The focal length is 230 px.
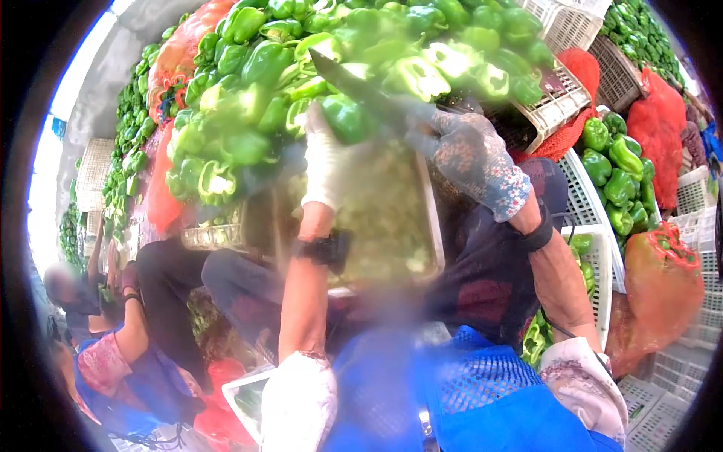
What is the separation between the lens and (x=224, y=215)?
451 millimetres

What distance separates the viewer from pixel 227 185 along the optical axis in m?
0.384

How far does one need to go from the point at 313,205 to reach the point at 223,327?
937mm

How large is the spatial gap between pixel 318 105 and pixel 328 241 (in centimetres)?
21.2

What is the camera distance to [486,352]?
303mm

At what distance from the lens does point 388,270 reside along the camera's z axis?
526mm

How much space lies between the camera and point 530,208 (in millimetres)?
187

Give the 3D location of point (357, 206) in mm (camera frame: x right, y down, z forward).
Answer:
(-60, -64, 553)

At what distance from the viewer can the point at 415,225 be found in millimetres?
583

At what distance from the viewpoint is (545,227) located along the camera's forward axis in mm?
184

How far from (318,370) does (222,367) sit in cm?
85.9

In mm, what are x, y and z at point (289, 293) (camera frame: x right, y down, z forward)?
(-119, 78, 276)

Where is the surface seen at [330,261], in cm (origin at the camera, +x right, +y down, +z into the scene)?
(-6.8, 3.7, 30.1)

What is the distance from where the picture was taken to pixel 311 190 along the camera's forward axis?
0.296 meters

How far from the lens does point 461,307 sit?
0.314 meters
